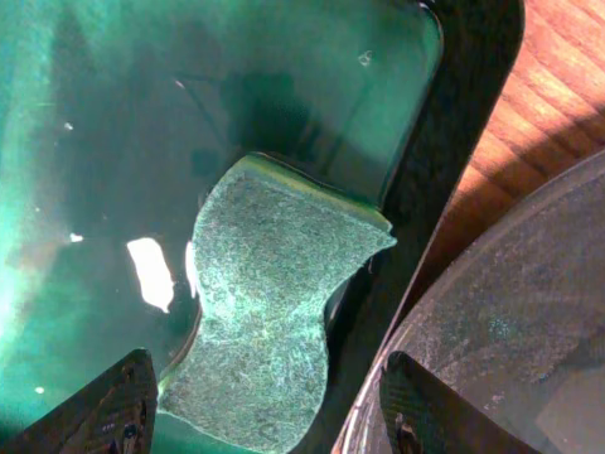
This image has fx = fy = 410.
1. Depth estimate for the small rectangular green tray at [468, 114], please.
The camera is 146 millimetres from the small rectangular green tray at [468, 114].
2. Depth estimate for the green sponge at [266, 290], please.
The camera is 159 millimetres from the green sponge at [266, 290].
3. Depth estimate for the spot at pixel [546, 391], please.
The camera is 224 millimetres from the spot at pixel [546, 391].
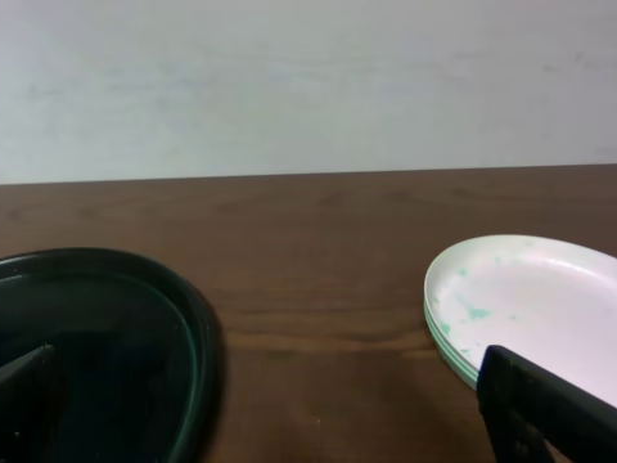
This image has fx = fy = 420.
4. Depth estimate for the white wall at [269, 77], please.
The camera is 546 millimetres from the white wall at [269, 77].
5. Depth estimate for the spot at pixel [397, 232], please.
The camera is 469 millimetres from the spot at pixel [397, 232].
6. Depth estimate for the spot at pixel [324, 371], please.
The camera is 307 millimetres from the spot at pixel [324, 371].
